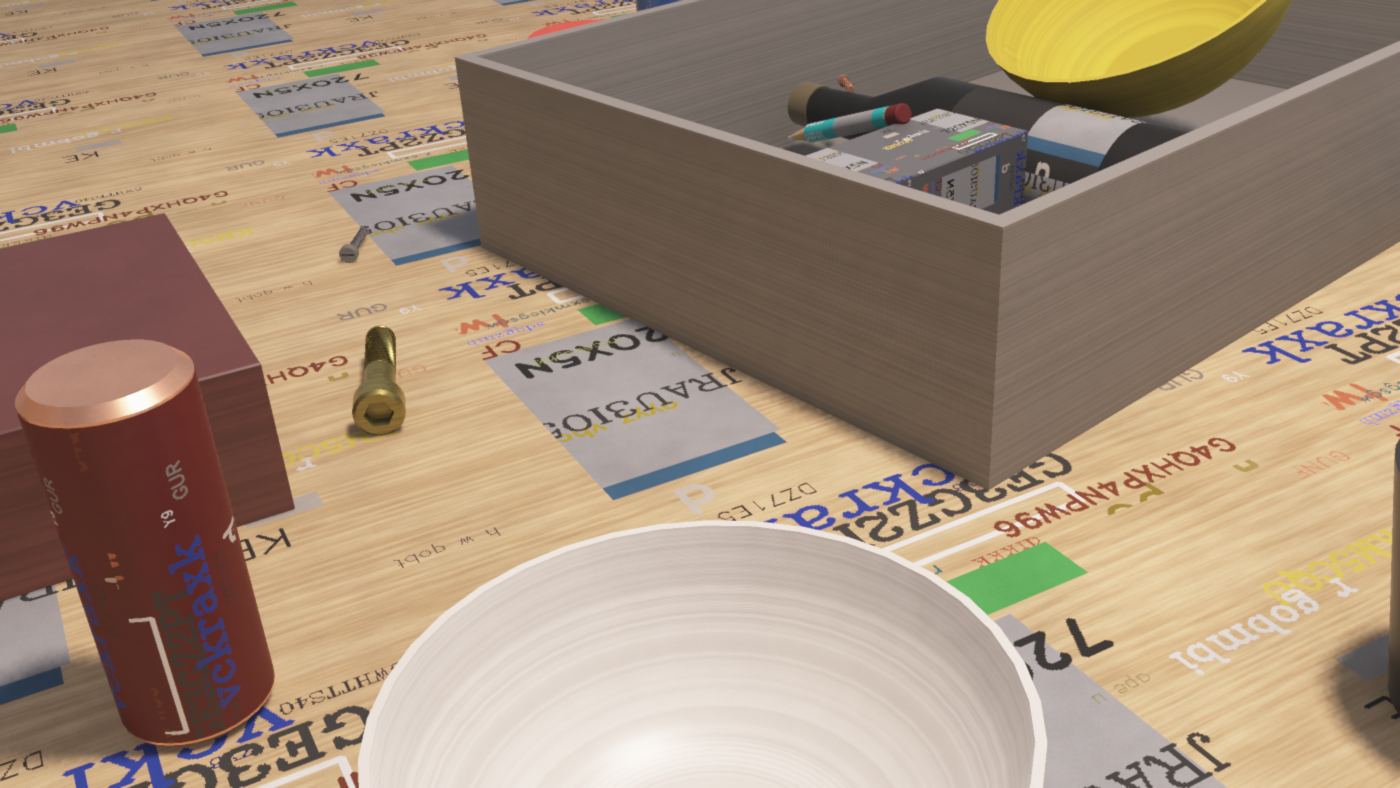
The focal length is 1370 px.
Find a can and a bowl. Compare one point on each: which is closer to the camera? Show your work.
Can: pixel (149, 537), depth: about 42.7 cm
Bowl: pixel (1127, 45), depth: about 88.4 cm
Depths: 42.7 < 88.4
Closer to the camera: can
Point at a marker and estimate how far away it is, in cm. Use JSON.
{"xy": [854, 123], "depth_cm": 80.5}
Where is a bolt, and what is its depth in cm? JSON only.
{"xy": [351, 249], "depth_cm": 83.9}
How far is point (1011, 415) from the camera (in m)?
0.574
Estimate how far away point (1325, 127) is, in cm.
67.5
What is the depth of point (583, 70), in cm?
85.0
